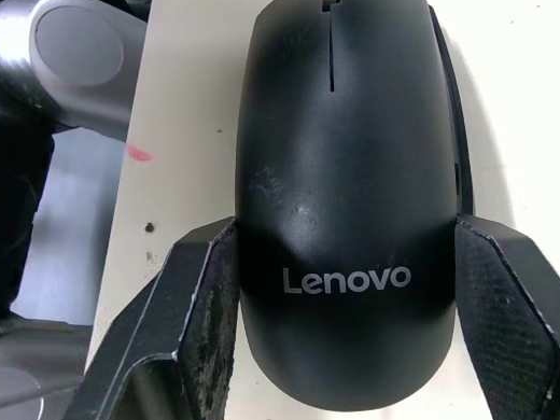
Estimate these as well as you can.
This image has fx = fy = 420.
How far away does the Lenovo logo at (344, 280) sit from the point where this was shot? Looks like 0.085m.
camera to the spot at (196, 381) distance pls The spot at (196, 381) sits about 0.062m away.
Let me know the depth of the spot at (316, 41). Somewhere near 0.099m.
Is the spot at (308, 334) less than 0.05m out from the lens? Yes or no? no
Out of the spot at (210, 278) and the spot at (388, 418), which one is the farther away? That's the spot at (388, 418).
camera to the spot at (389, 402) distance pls 0.091m, roughly.
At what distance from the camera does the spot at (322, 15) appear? That's 0.101m.
